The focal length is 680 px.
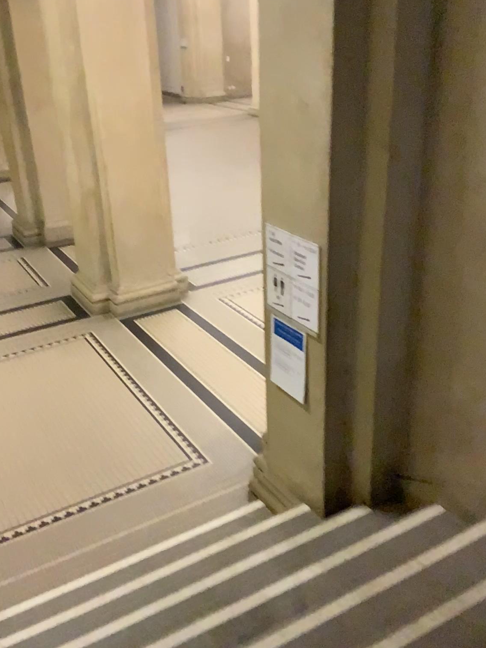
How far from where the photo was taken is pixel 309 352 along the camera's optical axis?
10.6ft

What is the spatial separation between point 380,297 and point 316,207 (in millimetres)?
479

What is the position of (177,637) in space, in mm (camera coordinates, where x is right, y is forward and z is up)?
(-250, 2597, -1197)

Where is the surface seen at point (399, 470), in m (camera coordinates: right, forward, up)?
(0.78, 3.40, -0.73)

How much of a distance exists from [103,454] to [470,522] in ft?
8.47

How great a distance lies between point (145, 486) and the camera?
172 inches

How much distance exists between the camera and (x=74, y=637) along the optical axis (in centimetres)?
281

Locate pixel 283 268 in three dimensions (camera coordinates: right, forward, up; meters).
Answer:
(0.19, 3.25, 0.27)

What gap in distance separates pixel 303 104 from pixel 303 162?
0.79ft

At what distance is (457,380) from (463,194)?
80 centimetres

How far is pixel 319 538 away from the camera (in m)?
3.31

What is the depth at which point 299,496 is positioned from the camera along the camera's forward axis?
12.2 ft

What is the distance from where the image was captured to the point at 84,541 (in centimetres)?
396

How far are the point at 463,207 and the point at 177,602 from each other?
6.66 feet

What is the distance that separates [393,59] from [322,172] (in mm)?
512

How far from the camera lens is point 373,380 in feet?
10.4

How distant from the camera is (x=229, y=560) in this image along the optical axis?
10.8ft

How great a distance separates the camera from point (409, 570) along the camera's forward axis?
2.66 m
